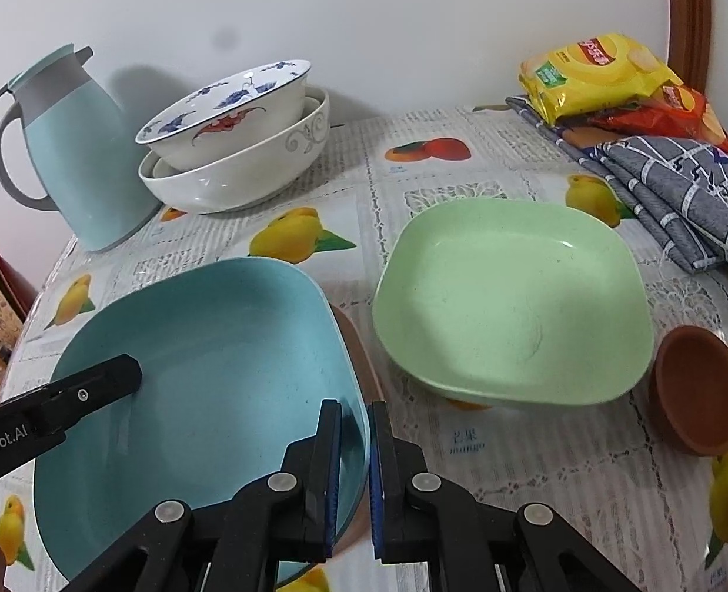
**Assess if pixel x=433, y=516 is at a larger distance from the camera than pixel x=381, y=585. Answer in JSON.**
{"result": false}

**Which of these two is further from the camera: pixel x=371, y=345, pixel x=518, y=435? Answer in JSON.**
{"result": "pixel x=371, y=345"}

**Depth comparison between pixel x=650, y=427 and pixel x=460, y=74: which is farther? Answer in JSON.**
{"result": "pixel x=460, y=74"}

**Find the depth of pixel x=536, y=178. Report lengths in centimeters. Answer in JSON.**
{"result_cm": 27.1}

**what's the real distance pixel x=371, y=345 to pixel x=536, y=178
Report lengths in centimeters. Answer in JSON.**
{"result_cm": 20.5}

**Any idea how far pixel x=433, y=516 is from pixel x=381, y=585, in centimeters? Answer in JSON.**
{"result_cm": 8.9}

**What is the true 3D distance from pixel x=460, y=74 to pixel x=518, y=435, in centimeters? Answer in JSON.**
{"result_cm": 42.6}

